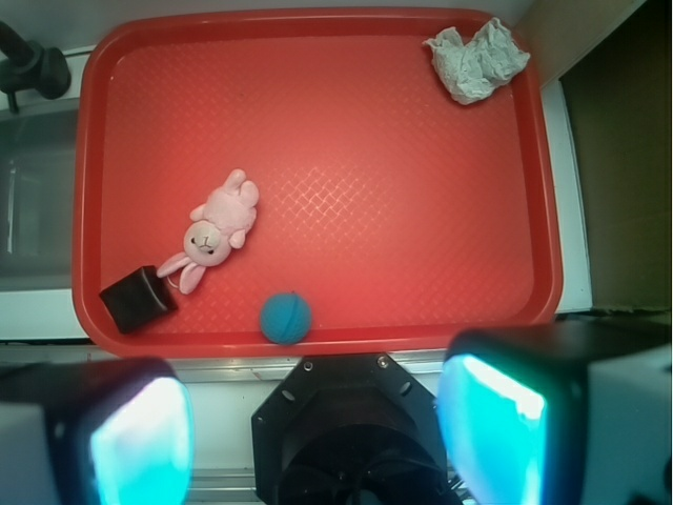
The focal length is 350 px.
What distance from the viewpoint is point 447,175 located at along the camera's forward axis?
30.8cm

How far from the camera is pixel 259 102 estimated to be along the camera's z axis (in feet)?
1.020

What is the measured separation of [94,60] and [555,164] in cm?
44.1

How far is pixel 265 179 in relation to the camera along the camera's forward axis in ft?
1.000

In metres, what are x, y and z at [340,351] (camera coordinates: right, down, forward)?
(0.017, 0.077, 0.282)

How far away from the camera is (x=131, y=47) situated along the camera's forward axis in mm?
311

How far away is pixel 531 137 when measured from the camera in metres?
0.306

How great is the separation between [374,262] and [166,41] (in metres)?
0.284

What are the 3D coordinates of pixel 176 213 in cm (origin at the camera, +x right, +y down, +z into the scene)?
(-12.6, -3.9, 30.1)

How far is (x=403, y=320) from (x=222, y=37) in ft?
1.009

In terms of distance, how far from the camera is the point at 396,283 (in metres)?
0.299

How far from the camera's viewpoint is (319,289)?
29.8 centimetres

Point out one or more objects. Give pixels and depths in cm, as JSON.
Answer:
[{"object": "tray", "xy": [317, 20], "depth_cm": 30.6}]

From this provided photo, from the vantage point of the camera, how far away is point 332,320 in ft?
0.970

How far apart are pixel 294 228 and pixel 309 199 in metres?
0.029
